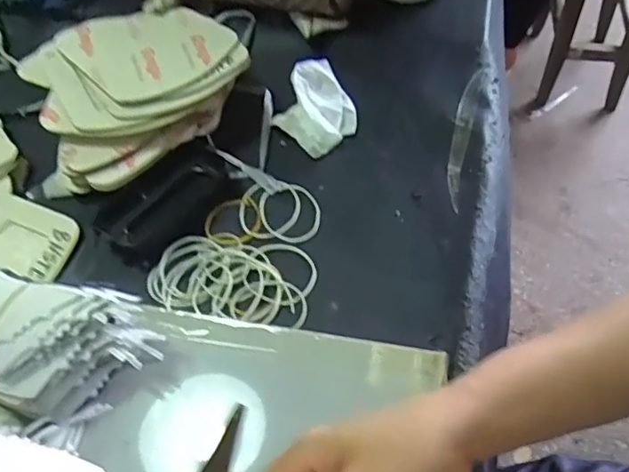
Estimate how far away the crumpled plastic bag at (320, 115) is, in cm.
50.5
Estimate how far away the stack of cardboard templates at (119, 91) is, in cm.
49.0
